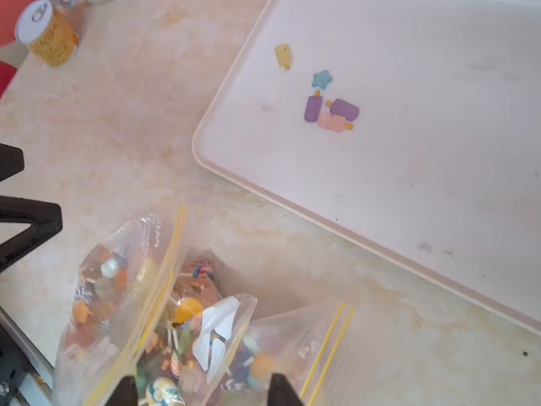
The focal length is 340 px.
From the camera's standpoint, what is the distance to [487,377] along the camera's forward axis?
29.8 centimetres

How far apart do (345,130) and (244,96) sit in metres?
0.122

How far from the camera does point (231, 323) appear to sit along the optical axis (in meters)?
0.249

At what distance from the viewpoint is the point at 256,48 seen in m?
0.430

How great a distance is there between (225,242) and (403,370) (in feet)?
0.604

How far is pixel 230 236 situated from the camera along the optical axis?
366mm

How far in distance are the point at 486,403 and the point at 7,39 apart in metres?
0.795

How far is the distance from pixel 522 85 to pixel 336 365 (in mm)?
281

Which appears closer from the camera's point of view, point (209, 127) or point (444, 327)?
point (444, 327)

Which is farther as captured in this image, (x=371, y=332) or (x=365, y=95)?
(x=365, y=95)

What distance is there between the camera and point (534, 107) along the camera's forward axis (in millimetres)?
349

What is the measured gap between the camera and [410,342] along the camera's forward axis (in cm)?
31.2

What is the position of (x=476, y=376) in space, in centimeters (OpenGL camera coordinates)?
(14.9, -12.2, -29.9)

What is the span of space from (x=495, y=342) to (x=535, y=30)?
26.2cm

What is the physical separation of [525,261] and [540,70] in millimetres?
161

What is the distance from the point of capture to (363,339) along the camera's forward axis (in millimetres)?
318

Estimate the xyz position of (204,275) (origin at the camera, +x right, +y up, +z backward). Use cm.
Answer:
(-6.7, -6.7, -33.7)

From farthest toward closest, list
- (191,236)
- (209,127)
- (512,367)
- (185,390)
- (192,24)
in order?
(192,24), (209,127), (191,236), (512,367), (185,390)

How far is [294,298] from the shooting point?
337 millimetres

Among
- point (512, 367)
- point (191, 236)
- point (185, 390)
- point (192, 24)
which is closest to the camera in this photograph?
point (185, 390)

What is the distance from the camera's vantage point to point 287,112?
39.5 centimetres

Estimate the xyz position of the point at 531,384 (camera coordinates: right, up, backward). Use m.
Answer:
(0.181, -0.122, -0.293)

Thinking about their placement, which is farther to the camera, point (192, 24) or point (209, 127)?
point (192, 24)
